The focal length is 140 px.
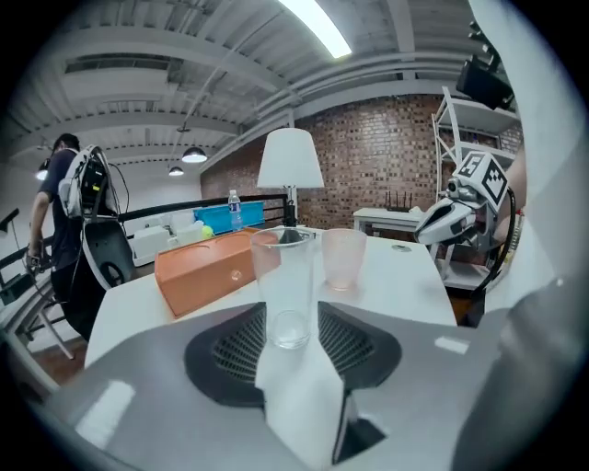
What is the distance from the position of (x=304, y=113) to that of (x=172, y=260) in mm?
2917

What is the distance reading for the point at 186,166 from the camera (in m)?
4.133

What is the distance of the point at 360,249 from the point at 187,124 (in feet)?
13.066

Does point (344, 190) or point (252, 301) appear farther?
point (344, 190)

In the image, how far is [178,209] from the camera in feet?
3.864

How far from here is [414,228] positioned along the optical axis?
988 mm

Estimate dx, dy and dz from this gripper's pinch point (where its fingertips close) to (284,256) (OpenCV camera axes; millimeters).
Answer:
(-15, -35, 0)

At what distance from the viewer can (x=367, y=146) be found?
1626mm

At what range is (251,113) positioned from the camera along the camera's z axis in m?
2.621

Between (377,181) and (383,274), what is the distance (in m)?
1.896

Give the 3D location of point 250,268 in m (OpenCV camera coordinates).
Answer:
(-0.087, 0.069, 0.268)

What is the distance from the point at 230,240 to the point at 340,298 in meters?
0.271

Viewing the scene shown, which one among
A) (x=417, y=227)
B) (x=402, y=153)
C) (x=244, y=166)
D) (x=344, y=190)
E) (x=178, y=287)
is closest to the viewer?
(x=178, y=287)

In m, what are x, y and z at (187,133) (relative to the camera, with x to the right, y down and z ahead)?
(-3.052, -2.878, 2.841)

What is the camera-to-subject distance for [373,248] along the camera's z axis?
0.403 metres

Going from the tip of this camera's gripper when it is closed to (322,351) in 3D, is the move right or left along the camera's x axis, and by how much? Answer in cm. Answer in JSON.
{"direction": "right", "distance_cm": 2.5}

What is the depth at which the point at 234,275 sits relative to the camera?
0.236m

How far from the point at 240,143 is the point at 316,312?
4246 mm

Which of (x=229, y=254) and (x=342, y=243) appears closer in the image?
(x=342, y=243)

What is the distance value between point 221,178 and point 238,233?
4848 mm

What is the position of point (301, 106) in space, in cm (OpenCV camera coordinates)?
(13.8, -237.3, 201.6)

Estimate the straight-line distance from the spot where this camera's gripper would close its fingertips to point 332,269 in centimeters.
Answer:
12.7

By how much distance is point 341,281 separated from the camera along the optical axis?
8.97 inches

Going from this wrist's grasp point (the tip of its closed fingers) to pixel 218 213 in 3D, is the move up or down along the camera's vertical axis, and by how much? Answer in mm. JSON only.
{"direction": "up", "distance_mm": 166}

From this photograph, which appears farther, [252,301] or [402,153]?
[402,153]

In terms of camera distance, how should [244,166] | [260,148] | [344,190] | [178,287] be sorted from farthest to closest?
[244,166]
[260,148]
[344,190]
[178,287]

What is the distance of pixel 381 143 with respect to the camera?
58.95 inches
